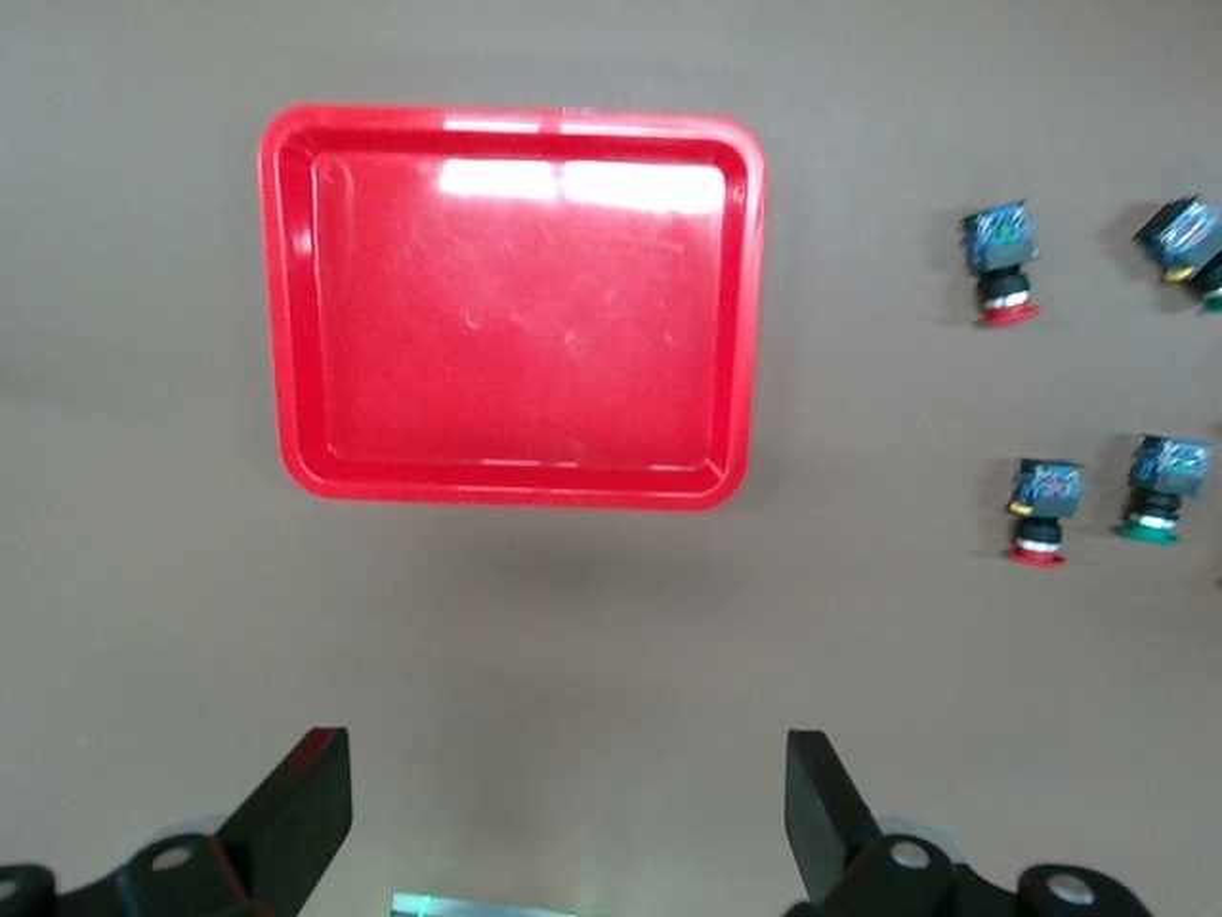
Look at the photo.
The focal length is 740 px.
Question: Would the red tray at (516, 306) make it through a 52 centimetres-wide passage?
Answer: yes

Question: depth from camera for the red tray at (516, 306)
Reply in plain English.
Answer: The distance from the camera to the red tray at (516, 306) is 52.3 centimetres.

